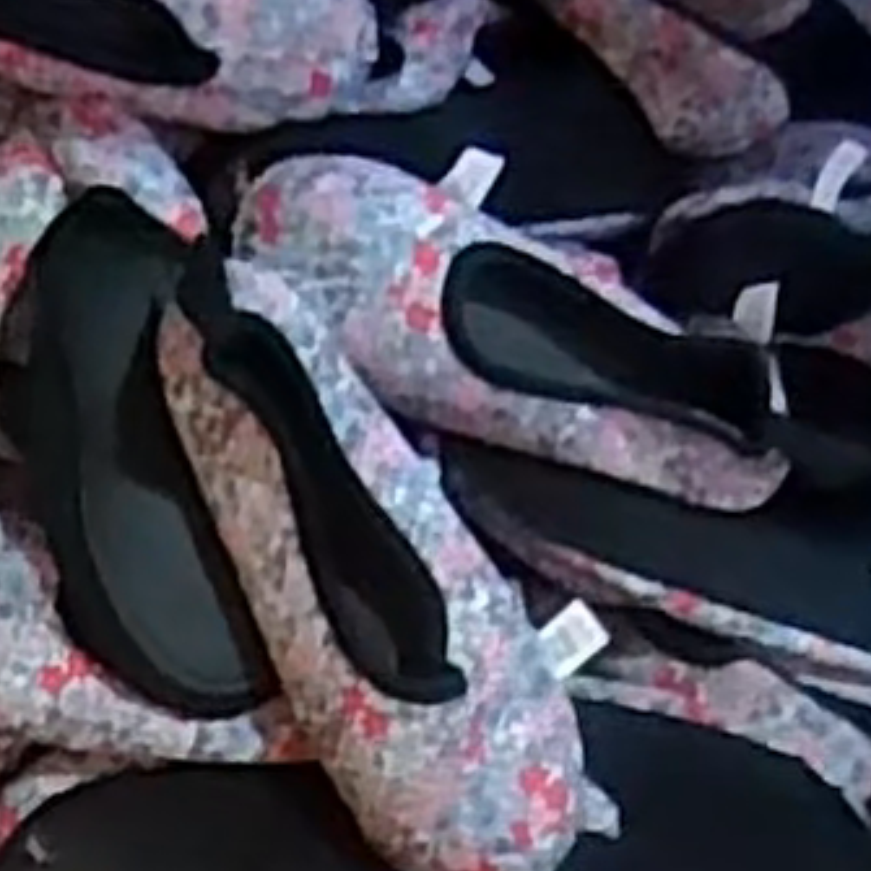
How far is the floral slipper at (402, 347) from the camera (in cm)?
76.5
